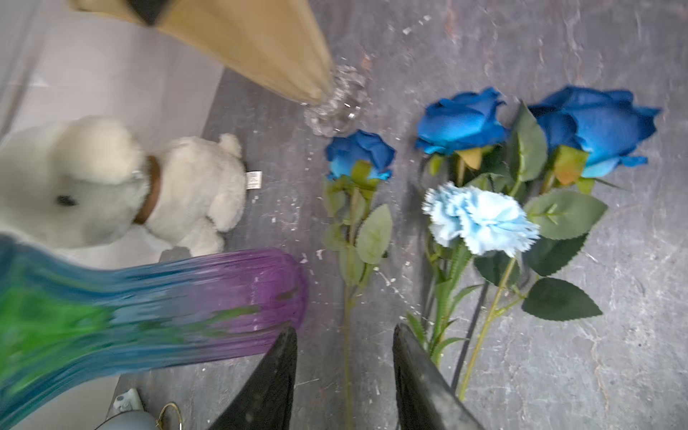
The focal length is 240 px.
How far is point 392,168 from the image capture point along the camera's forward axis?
0.854 ft

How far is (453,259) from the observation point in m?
0.18

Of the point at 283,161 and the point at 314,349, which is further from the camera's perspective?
the point at 283,161

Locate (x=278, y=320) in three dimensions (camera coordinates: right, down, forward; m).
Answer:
(-0.070, 0.116, 0.258)

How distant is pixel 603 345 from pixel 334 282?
213 millimetres

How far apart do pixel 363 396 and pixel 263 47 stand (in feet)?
0.99

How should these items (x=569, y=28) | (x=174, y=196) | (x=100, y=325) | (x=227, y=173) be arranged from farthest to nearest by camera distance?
(x=227, y=173) → (x=174, y=196) → (x=569, y=28) → (x=100, y=325)

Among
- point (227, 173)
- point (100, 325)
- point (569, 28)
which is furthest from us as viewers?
point (227, 173)

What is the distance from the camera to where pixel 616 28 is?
0.19 m

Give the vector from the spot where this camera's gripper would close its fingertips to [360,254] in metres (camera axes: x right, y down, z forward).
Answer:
(0.016, -0.006, 0.139)

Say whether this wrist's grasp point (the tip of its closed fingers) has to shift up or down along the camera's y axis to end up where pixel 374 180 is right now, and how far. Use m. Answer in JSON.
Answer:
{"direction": "up", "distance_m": 0.072}

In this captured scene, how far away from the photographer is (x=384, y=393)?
0.22 m

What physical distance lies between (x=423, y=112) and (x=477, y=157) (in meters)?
0.10

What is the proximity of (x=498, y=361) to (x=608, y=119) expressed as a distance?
16.8 centimetres

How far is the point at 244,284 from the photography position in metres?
0.23

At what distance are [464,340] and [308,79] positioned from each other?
0.872 ft

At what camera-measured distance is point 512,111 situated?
213 millimetres

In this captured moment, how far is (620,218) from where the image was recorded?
168 millimetres

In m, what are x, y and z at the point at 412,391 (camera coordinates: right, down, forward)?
(0.020, 0.051, 0.071)

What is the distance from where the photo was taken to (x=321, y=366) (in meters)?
0.26

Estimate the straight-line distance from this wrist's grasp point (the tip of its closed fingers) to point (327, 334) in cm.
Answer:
18.5

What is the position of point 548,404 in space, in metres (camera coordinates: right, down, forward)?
(0.142, 0.130, 0.167)

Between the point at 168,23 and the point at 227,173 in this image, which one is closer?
the point at 168,23

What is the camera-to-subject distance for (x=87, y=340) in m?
0.14

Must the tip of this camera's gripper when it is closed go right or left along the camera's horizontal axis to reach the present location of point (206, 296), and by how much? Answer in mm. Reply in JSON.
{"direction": "left", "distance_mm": 115}

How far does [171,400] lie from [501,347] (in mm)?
458

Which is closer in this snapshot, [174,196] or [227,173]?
[174,196]
